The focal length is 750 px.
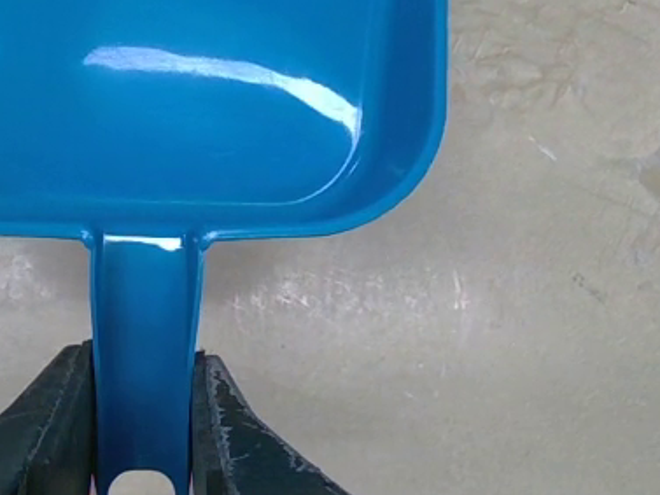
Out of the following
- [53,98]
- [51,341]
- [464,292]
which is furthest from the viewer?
[464,292]

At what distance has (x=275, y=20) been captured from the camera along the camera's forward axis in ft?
0.515

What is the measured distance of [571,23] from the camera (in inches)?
10.60

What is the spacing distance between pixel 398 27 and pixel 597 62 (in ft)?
0.431

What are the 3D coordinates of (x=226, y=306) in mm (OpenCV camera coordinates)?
(-33, 18, 231)

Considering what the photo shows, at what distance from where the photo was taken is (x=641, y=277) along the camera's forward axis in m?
0.262

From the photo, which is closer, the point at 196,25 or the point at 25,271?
the point at 196,25

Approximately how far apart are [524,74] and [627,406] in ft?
0.363

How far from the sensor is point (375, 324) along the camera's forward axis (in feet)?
0.790

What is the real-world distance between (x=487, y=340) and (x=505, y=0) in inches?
4.45

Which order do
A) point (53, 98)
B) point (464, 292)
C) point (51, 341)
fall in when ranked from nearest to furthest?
point (53, 98) < point (51, 341) < point (464, 292)

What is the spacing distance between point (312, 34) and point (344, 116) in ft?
0.060

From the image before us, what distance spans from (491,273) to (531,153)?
4.2cm

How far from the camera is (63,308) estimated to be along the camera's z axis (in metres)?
0.220

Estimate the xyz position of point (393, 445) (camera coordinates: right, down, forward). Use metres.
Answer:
(0.018, 0.060, 0.237)

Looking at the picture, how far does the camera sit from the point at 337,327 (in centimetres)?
23.8

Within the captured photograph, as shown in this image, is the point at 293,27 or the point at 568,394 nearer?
the point at 293,27

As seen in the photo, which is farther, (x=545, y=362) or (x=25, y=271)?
(x=545, y=362)

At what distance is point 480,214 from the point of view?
0.253m

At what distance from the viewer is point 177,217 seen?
0.141 metres

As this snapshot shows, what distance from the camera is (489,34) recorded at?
0.861 feet

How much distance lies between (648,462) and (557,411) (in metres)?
0.032

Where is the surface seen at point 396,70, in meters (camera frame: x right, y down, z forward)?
(0.013, -0.036, 0.160)
